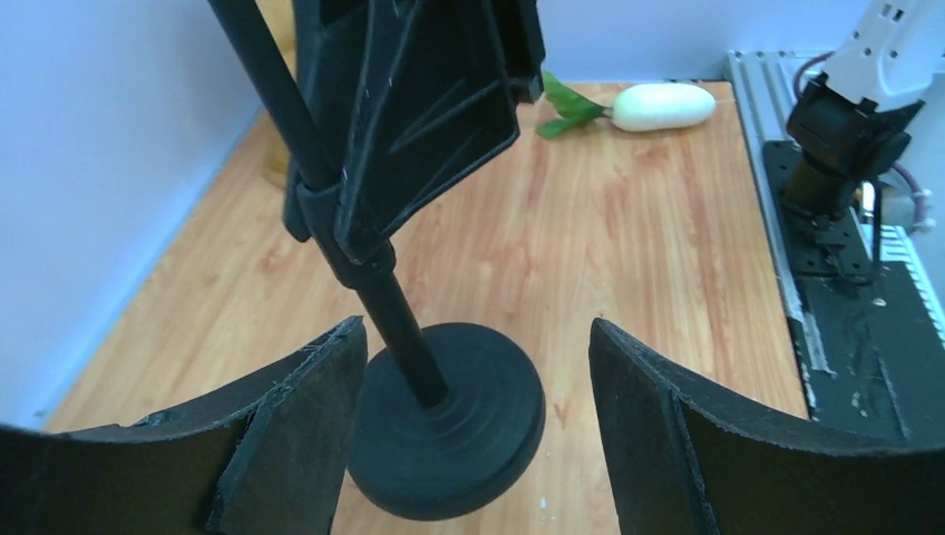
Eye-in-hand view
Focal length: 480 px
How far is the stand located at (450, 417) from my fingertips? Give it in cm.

Around 10.5 cm to the stand located at (450, 417).

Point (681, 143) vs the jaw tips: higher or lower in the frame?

Point (681, 143) is higher in the frame.

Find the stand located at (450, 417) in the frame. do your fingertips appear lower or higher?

In the frame, the fingertips appear higher than the stand located at (450, 417).

